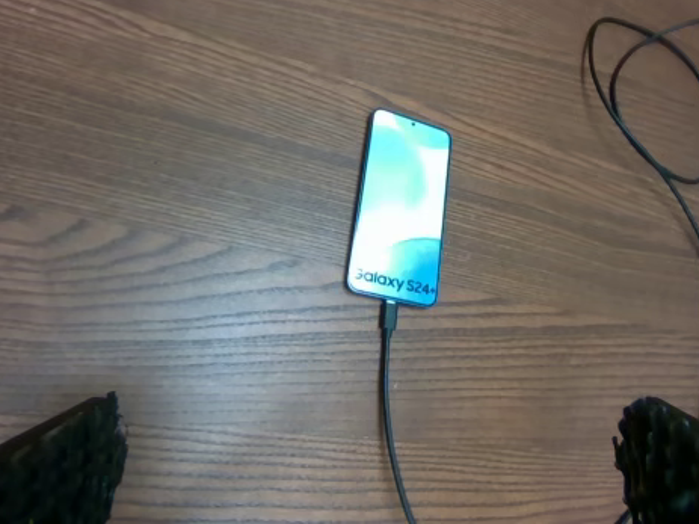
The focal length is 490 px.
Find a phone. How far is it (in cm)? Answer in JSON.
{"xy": [402, 206], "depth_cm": 39.3}
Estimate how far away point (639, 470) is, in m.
0.089
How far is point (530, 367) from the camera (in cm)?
41.2
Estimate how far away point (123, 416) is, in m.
0.297
